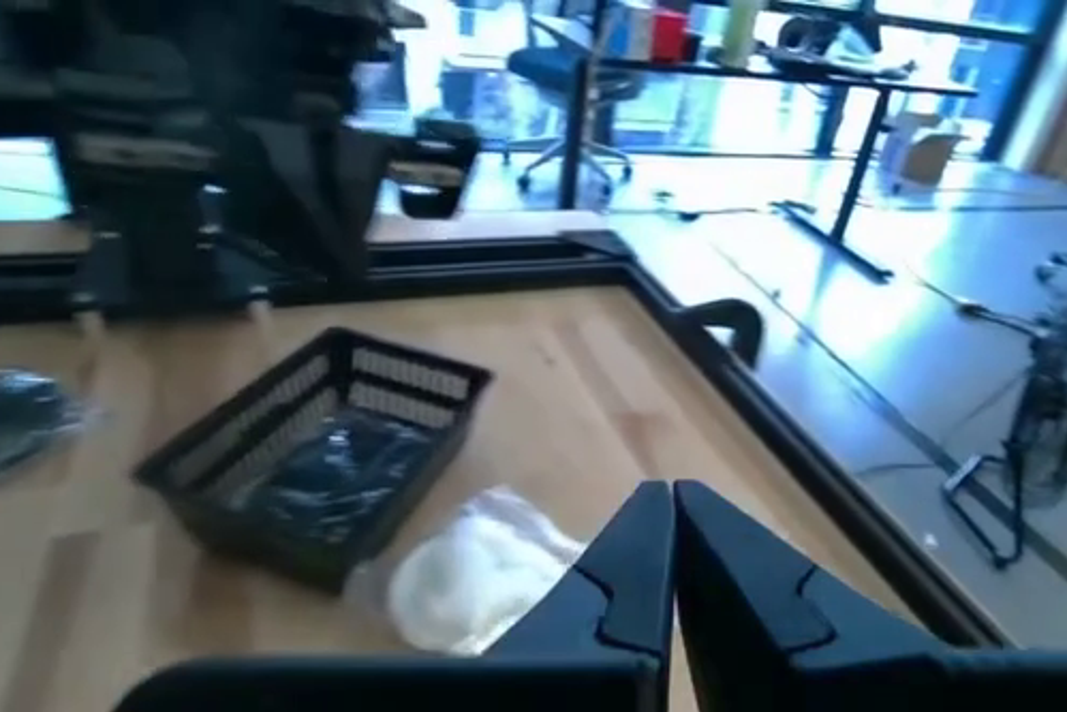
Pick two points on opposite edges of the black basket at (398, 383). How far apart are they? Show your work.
Actual size: about 15.3 cm
Opposite edges: (218, 551), (412, 349)
Apparent size = sqrt((412 - 218)^2 + (551 - 349)^2) = 280 px
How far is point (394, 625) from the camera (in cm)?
32.1
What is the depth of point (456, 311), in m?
0.572
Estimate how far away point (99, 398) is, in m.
0.419
